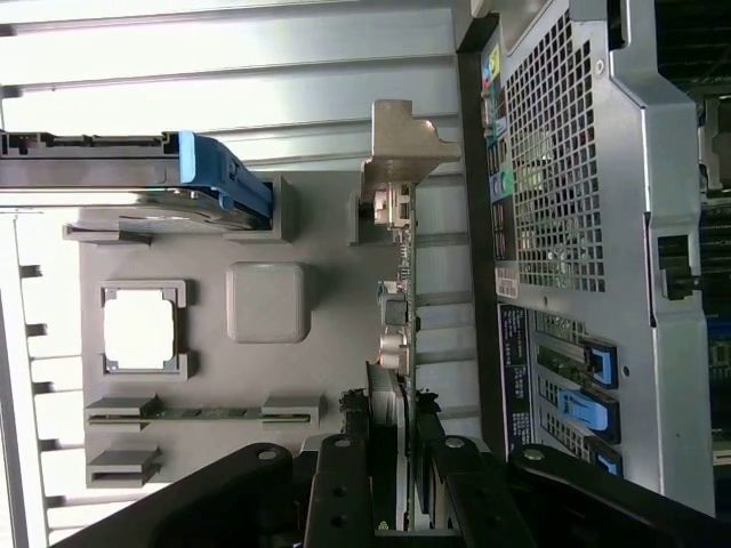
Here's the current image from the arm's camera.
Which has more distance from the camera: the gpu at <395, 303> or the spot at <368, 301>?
the spot at <368, 301>
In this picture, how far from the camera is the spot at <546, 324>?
26.6 cm
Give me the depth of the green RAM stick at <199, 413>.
28.6 cm
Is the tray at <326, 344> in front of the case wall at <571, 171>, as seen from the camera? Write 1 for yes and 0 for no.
0
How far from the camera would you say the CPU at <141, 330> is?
28.2 cm
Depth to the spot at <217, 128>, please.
30.1 cm
